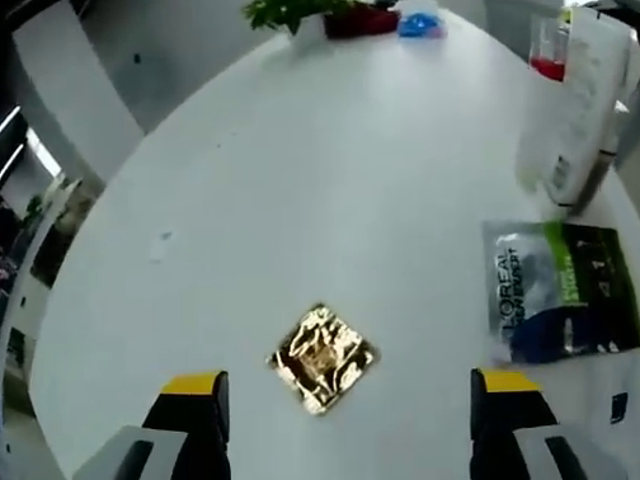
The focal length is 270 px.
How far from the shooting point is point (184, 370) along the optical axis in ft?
0.674

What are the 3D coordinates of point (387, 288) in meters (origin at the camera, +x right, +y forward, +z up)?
(0.051, 0.194, -0.036)

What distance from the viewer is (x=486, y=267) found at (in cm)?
17.6

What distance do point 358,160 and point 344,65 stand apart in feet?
1.334

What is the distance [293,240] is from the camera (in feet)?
0.827

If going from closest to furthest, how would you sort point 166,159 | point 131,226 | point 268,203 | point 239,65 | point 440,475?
point 440,475 < point 268,203 < point 131,226 < point 166,159 < point 239,65

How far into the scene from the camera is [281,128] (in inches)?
15.90

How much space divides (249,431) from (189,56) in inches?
112.12

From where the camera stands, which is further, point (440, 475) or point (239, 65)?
point (239, 65)

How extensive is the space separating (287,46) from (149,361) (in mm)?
1226

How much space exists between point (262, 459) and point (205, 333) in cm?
12.4

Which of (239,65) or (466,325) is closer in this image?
(466,325)

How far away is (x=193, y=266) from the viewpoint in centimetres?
27.9

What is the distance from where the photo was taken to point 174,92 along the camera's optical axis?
2.197m

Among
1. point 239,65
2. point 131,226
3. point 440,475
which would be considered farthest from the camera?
point 239,65

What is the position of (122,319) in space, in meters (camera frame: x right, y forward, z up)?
(-0.265, 0.274, -0.098)

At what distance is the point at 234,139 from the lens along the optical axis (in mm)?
444

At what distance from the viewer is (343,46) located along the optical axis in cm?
68.3

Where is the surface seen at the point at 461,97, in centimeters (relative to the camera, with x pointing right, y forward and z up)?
(21.0, 32.9, 22.4)

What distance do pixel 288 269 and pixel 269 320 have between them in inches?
1.88

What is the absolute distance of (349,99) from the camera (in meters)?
0.402

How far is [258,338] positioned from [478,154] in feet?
0.937

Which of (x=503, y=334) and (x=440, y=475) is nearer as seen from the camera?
(x=440, y=475)
